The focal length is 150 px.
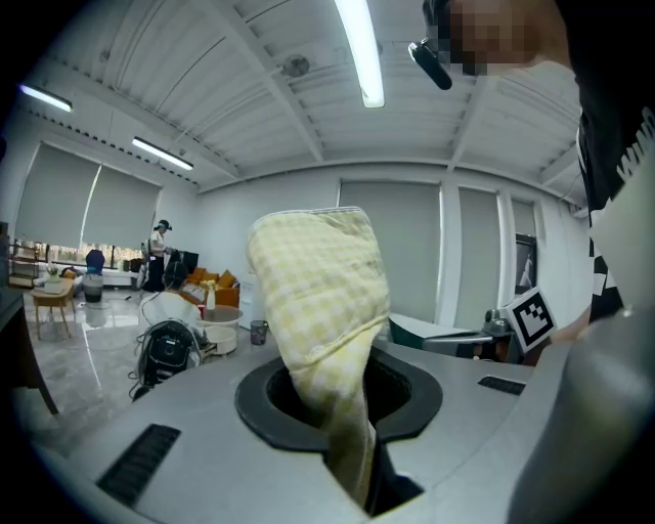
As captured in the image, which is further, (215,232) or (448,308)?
(215,232)

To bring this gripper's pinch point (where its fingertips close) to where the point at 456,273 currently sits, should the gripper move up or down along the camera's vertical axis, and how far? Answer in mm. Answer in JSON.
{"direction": "down", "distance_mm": 113}

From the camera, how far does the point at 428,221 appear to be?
1956mm

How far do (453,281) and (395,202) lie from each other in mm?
1361

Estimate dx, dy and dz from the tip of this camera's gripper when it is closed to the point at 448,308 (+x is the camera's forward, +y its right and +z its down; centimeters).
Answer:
(155.2, 148.0, 55.7)

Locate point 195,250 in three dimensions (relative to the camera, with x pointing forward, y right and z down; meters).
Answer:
(3.054, -3.320, -0.261)

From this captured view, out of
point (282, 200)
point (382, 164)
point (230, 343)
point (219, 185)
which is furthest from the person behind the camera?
point (219, 185)

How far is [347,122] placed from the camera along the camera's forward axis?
1514 millimetres

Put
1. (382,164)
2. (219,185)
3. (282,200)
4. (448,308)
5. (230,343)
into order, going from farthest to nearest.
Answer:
(219,185) → (282,200) → (382,164) → (448,308) → (230,343)

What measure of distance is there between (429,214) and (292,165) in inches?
88.67

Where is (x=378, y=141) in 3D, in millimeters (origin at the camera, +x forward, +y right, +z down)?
(1757, 623, -1626)

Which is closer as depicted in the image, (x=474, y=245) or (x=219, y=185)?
(x=474, y=245)

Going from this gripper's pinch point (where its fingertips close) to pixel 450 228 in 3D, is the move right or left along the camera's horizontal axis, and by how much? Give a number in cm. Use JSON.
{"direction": "right", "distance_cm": 156.5}

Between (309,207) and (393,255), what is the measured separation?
1431 millimetres

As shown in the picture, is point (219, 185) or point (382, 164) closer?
point (382, 164)

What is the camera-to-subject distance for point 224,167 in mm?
2257

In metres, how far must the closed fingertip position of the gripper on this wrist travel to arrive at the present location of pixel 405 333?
1.43

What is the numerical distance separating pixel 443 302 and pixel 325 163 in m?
2.55

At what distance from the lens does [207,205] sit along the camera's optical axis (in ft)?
10.07

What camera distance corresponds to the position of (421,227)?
1976 millimetres

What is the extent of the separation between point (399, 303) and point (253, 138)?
125.83 inches

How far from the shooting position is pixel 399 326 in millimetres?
1306

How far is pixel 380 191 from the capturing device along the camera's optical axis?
7.086ft

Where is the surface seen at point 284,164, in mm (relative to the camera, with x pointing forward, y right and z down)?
(2306, -815, -1637)

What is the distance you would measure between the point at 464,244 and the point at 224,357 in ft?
10.60

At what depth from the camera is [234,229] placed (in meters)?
2.70

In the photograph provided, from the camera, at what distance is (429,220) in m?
1.95
